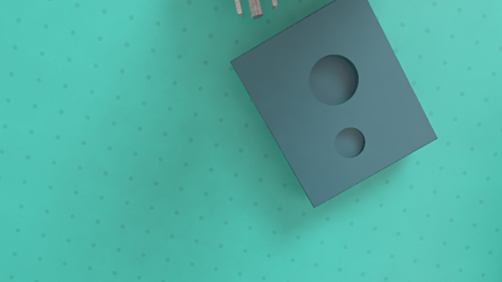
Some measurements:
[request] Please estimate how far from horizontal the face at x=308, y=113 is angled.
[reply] about 0°
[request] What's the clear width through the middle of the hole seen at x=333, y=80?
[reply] about 0.019 metres
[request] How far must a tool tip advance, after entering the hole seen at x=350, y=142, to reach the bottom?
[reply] about 0.003 metres
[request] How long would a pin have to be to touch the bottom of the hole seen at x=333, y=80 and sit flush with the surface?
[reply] about 0.006 metres
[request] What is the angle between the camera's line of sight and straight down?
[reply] about 5°
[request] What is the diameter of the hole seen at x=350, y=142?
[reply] about 0.012 metres
